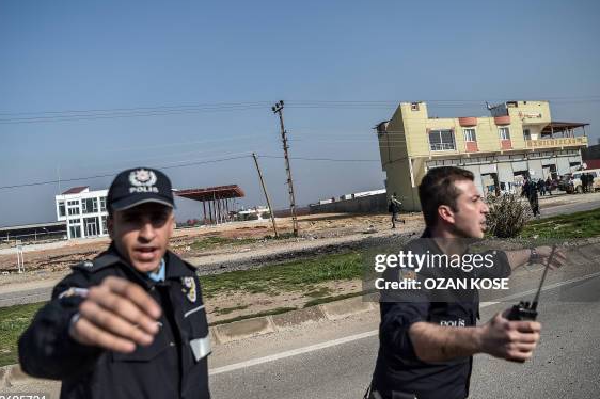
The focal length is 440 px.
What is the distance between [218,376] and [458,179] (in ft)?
12.0

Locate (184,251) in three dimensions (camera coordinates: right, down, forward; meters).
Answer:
(-6.52, 2.92, 24.98)

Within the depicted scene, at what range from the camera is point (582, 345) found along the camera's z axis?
4.56 meters

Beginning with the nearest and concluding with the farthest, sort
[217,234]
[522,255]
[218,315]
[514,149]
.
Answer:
1. [522,255]
2. [218,315]
3. [217,234]
4. [514,149]

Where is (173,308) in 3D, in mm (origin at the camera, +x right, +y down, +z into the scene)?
(-466, 404, 1637)

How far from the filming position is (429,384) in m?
1.84

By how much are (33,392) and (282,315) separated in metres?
3.07

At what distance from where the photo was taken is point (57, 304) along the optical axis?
4.34ft

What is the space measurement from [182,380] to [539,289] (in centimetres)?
130

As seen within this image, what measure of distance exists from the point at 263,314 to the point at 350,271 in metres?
3.85

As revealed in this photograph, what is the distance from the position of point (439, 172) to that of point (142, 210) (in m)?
1.27

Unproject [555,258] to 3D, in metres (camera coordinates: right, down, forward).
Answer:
(1.16, 0.27, 1.99)

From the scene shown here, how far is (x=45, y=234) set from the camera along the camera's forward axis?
73.8 m

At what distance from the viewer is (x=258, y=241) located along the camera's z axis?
89.9 ft

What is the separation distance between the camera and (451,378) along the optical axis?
6.20 feet

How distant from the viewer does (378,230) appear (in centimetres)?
2515

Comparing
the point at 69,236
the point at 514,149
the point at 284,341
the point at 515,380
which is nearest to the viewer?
the point at 515,380

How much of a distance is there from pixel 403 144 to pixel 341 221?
10710mm

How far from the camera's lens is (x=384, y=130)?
4866 centimetres

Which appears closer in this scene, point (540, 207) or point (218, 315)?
point (218, 315)

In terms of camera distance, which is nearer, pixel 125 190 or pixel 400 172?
pixel 125 190

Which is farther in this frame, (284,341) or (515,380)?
(284,341)

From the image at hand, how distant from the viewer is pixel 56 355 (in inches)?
47.1
